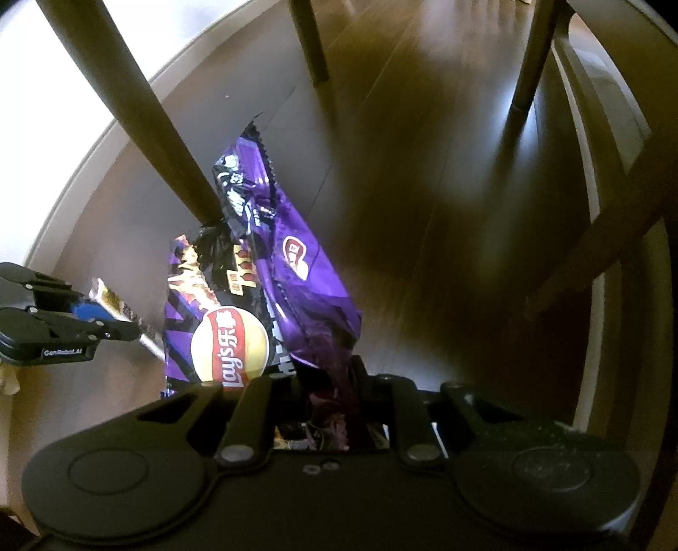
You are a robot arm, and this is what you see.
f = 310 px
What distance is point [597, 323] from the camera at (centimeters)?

28.3

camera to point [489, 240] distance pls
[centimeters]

36.5

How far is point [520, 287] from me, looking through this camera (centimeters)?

34.0

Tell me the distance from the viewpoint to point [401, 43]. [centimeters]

52.1

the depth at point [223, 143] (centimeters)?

49.7

